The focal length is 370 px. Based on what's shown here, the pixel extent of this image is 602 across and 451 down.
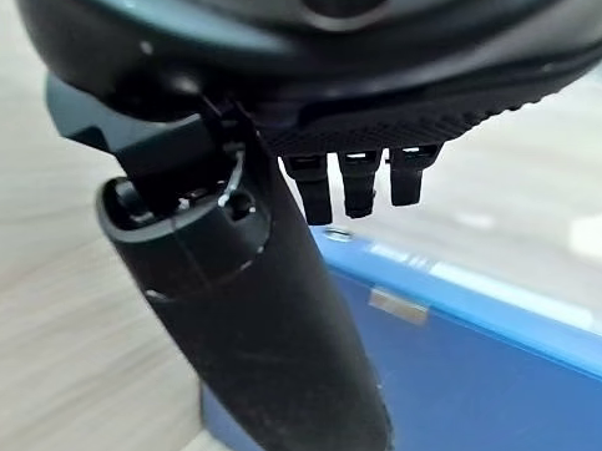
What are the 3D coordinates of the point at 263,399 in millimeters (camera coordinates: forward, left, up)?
(70, 7, -33)

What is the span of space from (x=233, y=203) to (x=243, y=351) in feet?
0.088

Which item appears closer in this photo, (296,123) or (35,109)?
(296,123)

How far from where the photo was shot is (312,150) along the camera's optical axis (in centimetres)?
7.5

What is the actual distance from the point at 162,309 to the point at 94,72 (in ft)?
0.119

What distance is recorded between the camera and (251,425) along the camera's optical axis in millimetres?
73

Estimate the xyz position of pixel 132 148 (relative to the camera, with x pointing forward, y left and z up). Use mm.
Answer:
(62, 27, 12)

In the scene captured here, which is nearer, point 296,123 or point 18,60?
point 296,123

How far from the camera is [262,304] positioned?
0.064 meters

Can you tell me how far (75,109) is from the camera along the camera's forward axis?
0.063 metres

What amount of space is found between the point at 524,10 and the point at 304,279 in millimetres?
50

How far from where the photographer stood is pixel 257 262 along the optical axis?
0.203ft

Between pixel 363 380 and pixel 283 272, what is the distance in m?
0.035

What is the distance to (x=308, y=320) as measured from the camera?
0.228ft

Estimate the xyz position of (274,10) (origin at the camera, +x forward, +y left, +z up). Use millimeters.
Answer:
(49, 3, 27)

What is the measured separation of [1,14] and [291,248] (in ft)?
0.527

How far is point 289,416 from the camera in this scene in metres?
0.073

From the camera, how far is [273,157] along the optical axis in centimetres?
7.0

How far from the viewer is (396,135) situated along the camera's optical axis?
6.9 centimetres
